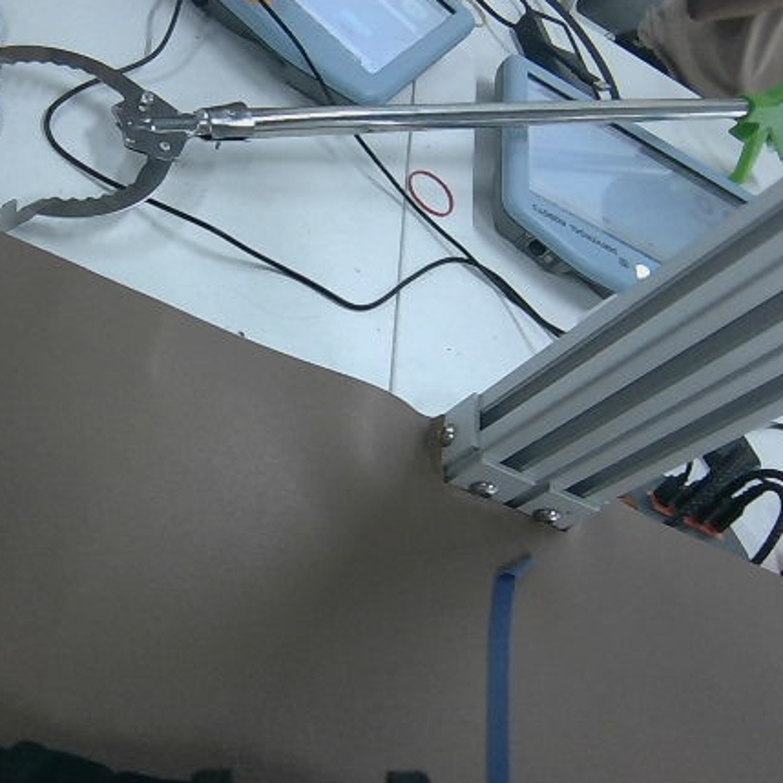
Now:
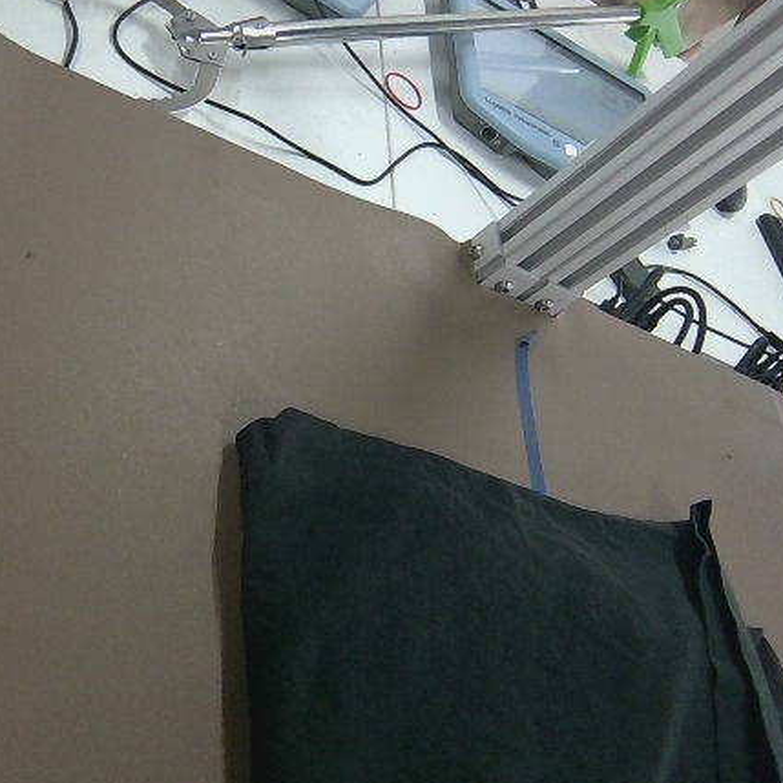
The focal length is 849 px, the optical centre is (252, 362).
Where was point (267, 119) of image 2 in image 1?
[233, 226]
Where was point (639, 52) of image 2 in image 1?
[747, 153]
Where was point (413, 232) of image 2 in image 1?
[360, 404]
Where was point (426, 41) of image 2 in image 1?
[470, 134]
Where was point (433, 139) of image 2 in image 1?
[461, 253]
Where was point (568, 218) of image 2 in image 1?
[569, 409]
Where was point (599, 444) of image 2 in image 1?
[616, 740]
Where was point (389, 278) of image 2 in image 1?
[303, 473]
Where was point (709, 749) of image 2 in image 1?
out of view
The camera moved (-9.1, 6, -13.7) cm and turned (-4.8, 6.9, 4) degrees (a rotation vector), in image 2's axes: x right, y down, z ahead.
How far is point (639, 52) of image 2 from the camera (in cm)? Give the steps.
Same point in image 1: (747, 153)
Lens distortion: small
Without the rotation = (747, 153) rotated by (4.8, -6.9, -4) degrees = (612, 61)
Parallax in x = 612 − 639 = -27 px
Pixels from centre = 612 − 252 = 360 px
Depth = (focal length × move right − pixels from centre × move ahead) ÷ parallax = (849 × (-9.1) − 360 × (-13.7)) ÷ (-27) = (-7725.9 − (-4932)) ÷ (-27) = -2793.9 ÷ (-27) = 103.5 cm
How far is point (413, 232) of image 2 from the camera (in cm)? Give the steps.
Same point in image 1: (360, 404)
Lens distortion: small
Without the rotation = (360, 404) rotated by (4.8, -6.9, -4) degrees = (257, 329)
Parallax in x = 257 − 413 = -156 px
Pixels from centre = 257 − 252 = 5 px
Depth = (focal length × move right − pixels from centre × move ahead) ÷ parallax = (849 × (-9.1) − 5 × (-13.7)) ÷ (-156) = (-7725.9 − (-68.5)) ÷ (-156) = -7657.4 ÷ (-156) = 49.1 cm
